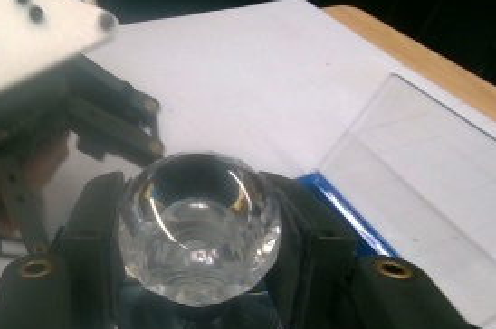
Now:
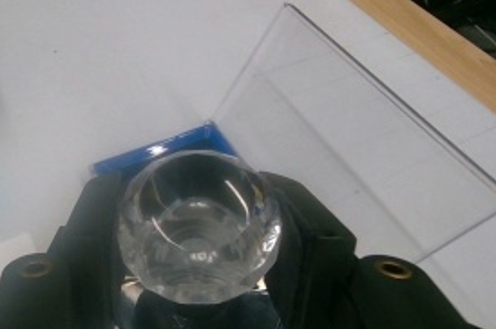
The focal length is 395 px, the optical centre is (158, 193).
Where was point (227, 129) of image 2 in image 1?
[331, 177]
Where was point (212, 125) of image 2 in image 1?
[318, 174]
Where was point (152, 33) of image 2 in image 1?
[251, 98]
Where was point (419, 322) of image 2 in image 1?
on the gripper
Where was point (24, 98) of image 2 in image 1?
hidden
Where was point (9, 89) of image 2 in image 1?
hidden
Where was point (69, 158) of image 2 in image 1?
hidden
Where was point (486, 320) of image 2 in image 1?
out of view
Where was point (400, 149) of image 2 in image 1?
out of view
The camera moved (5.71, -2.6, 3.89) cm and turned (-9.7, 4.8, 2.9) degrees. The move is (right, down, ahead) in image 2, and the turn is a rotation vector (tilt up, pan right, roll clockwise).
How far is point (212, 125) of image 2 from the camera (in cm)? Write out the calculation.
Same point in image 1: (318, 174)
Lens distortion: small
With the camera's turn undone = (318, 174) rotated by (9.7, -4.8, -2.9) degrees = (281, 100)
Shift in x = 281 − 212 = 69 px
Pixels from centre = 281 − 158 = 123 px
Depth = (focal length × move right − pixels from centre × move ahead) ÷ shift = (395 × 5.71 − 123 × 3.89) ÷ 69 = (2255.45 − 478.47) ÷ 69 = 1776.98 ÷ 69 = 25.8 cm
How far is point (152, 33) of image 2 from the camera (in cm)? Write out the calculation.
Same point in image 1: (251, 98)
Lens distortion: small
With the camera's turn undone = (251, 98) rotated by (9.7, -4.8, -2.9) degrees = (214, 22)
Shift in x = 214 − 152 = 62 px
Pixels from centre = 214 − 158 = 56 px
Depth = (focal length × move right − pixels from centre × move ahead) ÷ shift = (395 × 5.71 − 56 × 3.89) ÷ 62 = (2255.45 − 217.84) ÷ 62 = 2037.61 ÷ 62 = 32.9 cm
